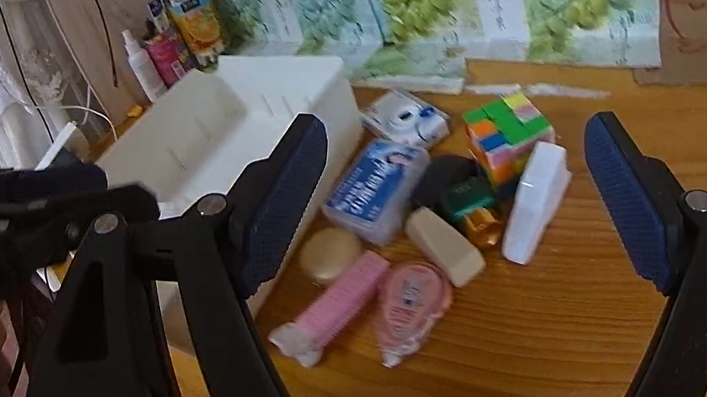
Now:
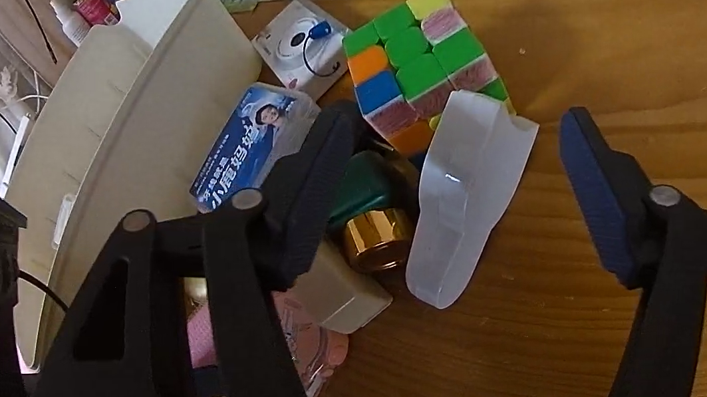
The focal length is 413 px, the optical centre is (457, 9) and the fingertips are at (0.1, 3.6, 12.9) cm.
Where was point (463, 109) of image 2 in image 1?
[547, 150]
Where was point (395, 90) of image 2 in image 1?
[503, 142]
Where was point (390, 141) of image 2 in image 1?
[492, 172]
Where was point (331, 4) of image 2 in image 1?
[424, 97]
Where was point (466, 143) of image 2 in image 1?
[546, 166]
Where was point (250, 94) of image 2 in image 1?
[376, 145]
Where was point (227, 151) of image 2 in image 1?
[362, 178]
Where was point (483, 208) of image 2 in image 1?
[546, 210]
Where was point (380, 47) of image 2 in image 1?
[489, 120]
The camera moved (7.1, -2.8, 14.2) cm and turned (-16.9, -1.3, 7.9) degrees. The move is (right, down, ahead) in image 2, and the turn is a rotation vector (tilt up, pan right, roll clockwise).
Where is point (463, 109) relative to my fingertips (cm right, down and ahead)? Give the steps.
Same point in image 1: (547, 150)
Lens distortion: too large to triangulate
Depth ≈ 13.6 cm
Right of the camera = (x - centre x) * depth / focal length = (463 - 457) * 13.6 / 413 = 0.2 cm
Down from the camera = (y - centre y) * depth / focal length = (109 - 9) * 13.6 / 413 = 3.3 cm
From the fingertips = (right, down, depth) - fingertips = (0.2, 3.3, 13.6) - (0.1, 3.6, 12.9) = (0.1, -0.3, 0.7) cm
Would closing now pinch that exact spot? maybe
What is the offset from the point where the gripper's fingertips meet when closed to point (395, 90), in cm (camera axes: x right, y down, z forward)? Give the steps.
Same point in image 1: (503, 142)
Lens distortion: small
Without the rotation = (503, 142) rotated by (16.9, 1.3, -7.9) degrees = (519, 9)
Disparity in x = 519 - 395 = 124 px
Pixels from centre = 519 - 457 = 62 px
Depth = (focal length * move right - pixels from centre * move ahead) / disparity = (413 * 7.1 - 62 * 14.2) / 124 = (2932.3 - 880.4) / 124 = 2051.9 / 124 = 16.5 cm
Right of the camera = (x - centre x) * depth / focal length = (395 - 457) * 16.5 / 413 = -2.5 cm
Down from the camera = (y - centre y) * depth / focal length = (90 - 9) * 16.5 / 413 = 3.2 cm
From the fingertips = (right, down, depth) - fingertips = (-2.5, 3.2, 16.5) - (0.1, 3.6, 12.9) = (-2.6, -0.4, 3.6) cm
Would closing now pinch that exact spot? no
